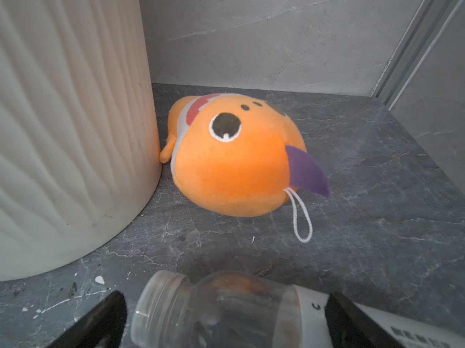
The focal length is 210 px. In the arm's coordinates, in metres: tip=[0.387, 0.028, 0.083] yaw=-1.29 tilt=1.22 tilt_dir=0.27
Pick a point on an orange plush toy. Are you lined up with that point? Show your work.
Orange plush toy: pixel (234, 149)
Going straight down, the gripper lands at: (219, 332)
Error right in the picture: about 0.006 m
Error up in the picture: about 0.083 m
Picture right, in the arm's axes = (cos(yaw), sin(yaw)) = (cos(-1.29), sin(-1.29)) = (0.277, -0.961)
Picture up, in the arm's axes = (-sin(yaw), cos(yaw)) = (0.961, 0.277)
Move = error right * picture right + error up * picture up = 0.006 * (0.277, -0.961) + 0.083 * (0.961, 0.277) = (0.081, 0.017) m
Goal = tip + move = (0.387, 0.028) + (0.081, 0.017) = (0.468, 0.045) m
Length of the move = sqrt(0.081^2 + 0.017^2) = 0.083 m
Lined up (within 0.02 m)? 0.083 >= 0.02, so no
